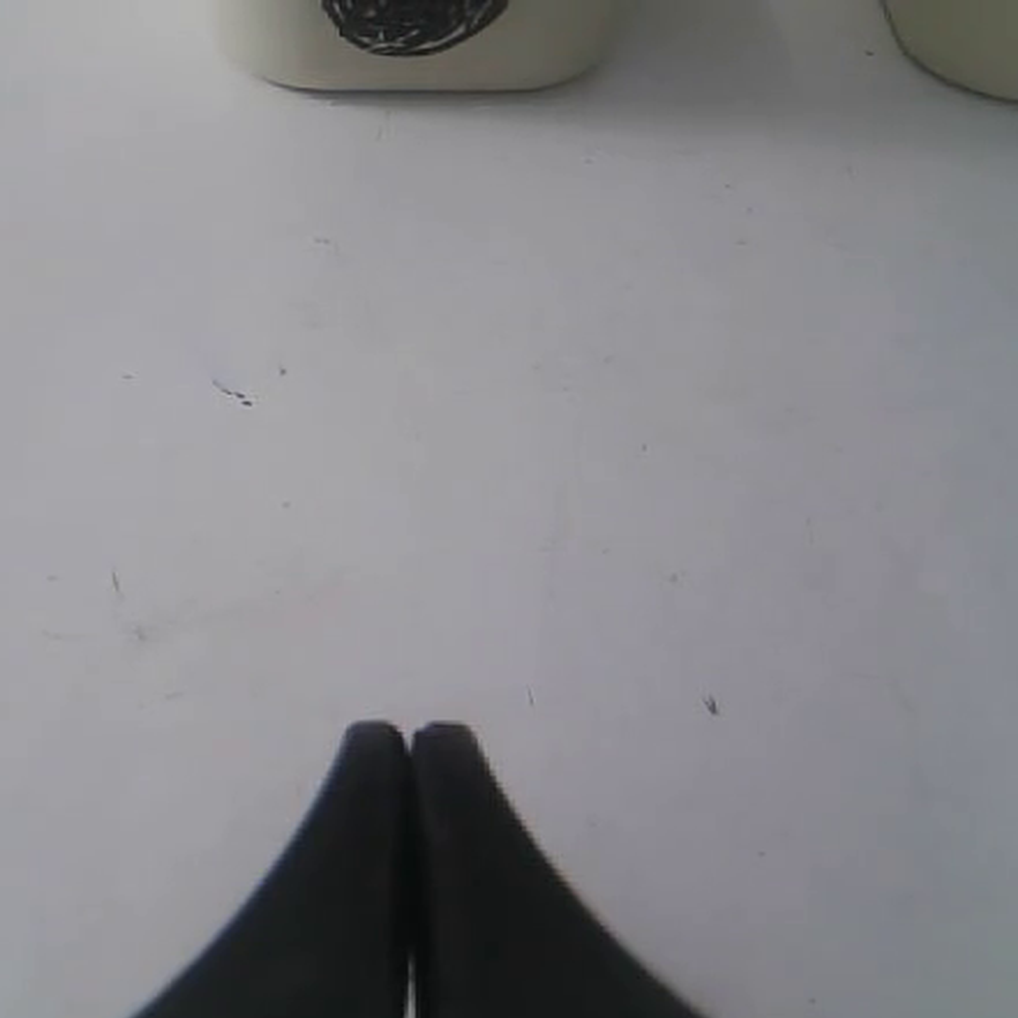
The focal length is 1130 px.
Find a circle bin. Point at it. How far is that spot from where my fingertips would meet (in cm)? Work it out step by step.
Where the fingertips would meet: at (408, 805), depth ≈ 12.0 cm
Circle bin: at (308, 45), depth ≈ 40.9 cm
Forward = object depth - fingertip depth = 40.9 - 12.0 = 28.9 cm
Right of the fingertips ≈ -3.2 cm
Down from the fingertips ≈ -19.6 cm
Straight-line distance = √(forward² + right² + down²) = √(28.9² + (-3.2)² + (-19.6)²) = 35.1 cm
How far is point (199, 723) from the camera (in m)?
0.241
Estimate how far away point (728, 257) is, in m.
0.376
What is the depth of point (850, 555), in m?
0.289
